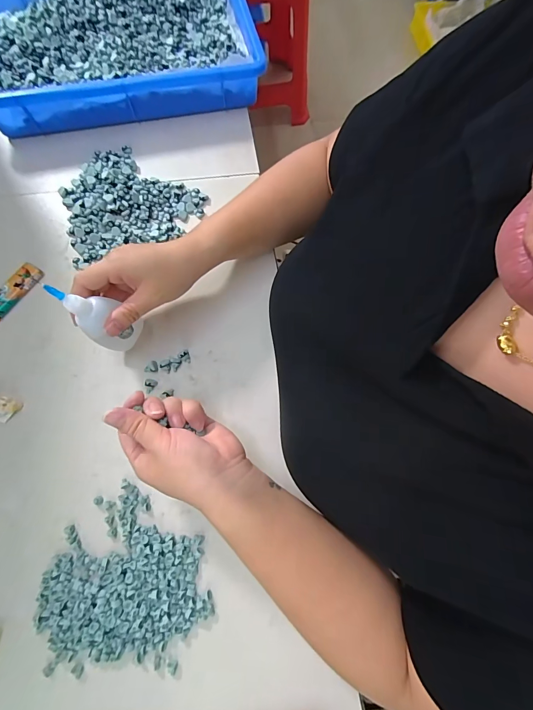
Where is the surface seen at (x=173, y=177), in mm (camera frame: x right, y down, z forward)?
(-122, -239, 442)

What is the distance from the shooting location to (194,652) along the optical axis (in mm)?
306

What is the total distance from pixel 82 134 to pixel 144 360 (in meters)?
0.337

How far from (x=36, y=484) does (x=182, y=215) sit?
340 millimetres

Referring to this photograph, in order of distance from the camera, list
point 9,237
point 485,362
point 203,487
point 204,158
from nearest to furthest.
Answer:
point 485,362, point 203,487, point 9,237, point 204,158

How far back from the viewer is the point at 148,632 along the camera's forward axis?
0.305 meters

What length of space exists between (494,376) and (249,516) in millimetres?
195

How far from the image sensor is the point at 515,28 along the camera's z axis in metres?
0.162

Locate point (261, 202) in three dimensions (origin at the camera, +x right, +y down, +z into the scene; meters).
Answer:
(-0.004, -0.165, 0.353)

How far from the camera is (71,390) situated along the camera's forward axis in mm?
369

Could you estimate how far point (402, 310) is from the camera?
199 millimetres

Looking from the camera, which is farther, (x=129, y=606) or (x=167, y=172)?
(x=167, y=172)

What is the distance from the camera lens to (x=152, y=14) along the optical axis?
19.45 inches

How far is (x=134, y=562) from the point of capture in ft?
1.045

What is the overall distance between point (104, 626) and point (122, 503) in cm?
9.7

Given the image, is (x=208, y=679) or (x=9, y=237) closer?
(x=208, y=679)

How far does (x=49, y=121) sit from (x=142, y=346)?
33.6cm

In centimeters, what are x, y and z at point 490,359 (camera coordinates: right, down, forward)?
(11.5, 0.1, 16.5)

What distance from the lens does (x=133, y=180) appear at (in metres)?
0.432

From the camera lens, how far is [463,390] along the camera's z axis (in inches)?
6.74

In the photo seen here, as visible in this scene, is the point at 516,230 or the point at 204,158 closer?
the point at 516,230

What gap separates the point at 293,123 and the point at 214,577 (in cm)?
171.4

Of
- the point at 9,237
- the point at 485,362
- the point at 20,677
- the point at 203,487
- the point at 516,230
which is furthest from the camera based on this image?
the point at 9,237
